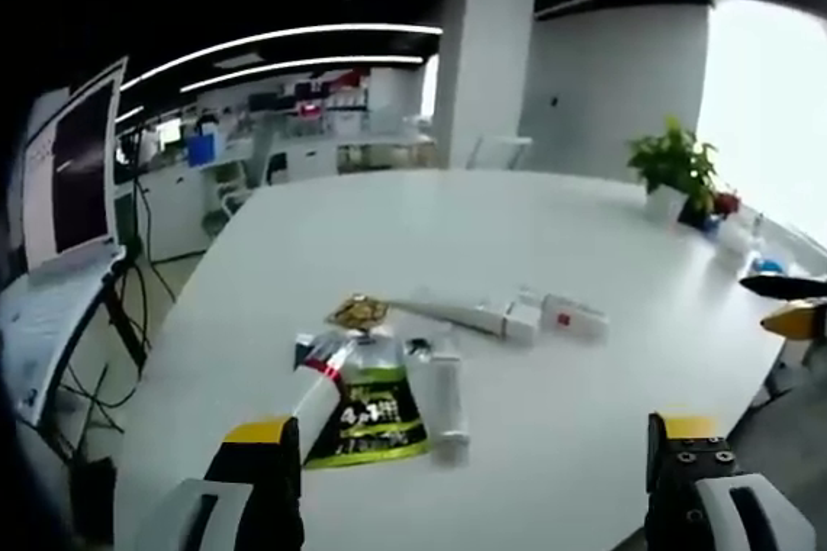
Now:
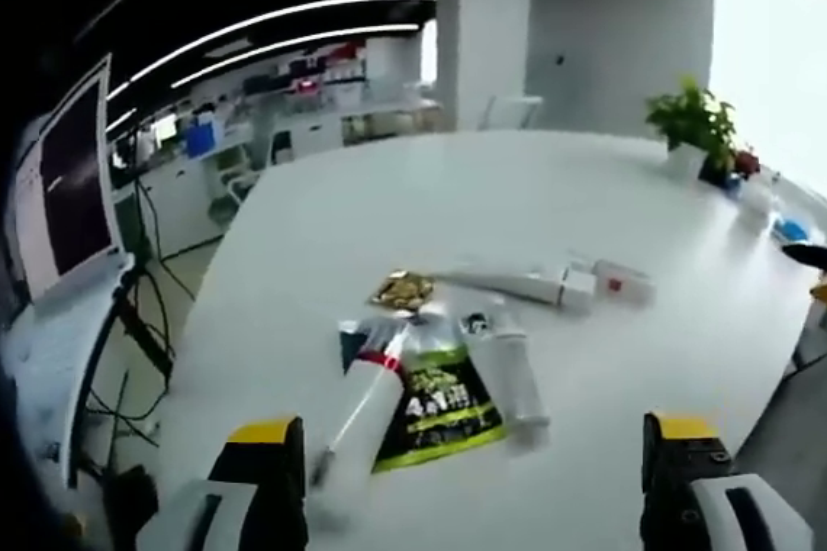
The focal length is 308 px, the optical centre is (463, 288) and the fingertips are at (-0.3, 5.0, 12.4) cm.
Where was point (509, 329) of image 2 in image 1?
[446, 353]
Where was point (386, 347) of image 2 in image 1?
[329, 359]
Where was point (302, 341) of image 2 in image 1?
[265, 350]
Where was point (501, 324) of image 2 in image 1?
[440, 348]
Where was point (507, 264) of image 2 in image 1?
[459, 296]
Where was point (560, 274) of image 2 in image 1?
[505, 307]
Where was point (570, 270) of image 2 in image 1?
[518, 303]
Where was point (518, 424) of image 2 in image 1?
[442, 440]
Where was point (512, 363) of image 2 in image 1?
[443, 384]
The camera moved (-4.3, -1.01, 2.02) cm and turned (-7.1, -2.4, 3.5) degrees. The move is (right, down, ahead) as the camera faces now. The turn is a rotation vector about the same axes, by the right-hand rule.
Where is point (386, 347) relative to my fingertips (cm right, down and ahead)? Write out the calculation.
Match in image 1: (329, 359)
Lens distortion: too large to triangulate
Depth by eye ~ 24.0 cm
Right of the camera ~ -6.2 cm
Down from the camera ~ 4.8 cm
Offset = (right, down, depth) - fingertips = (-6.2, 4.8, 24.0) - (-0.3, 5.0, 12.4) = (-5.9, -0.2, 11.6) cm
Would the fingertips close on that exact spot? no
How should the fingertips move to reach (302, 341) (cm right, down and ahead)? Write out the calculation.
Match in image 1: (265, 350)
Lens distortion: too large to triangulate
Depth by eye ~ 28.7 cm
Right of the camera ~ -16.8 cm
Down from the camera ~ 5.6 cm
Offset = (right, down, depth) - fingertips = (-16.8, 5.6, 28.7) - (-0.3, 5.0, 12.4) = (-16.5, 0.6, 16.3) cm
Would the fingertips close on that exact spot? no
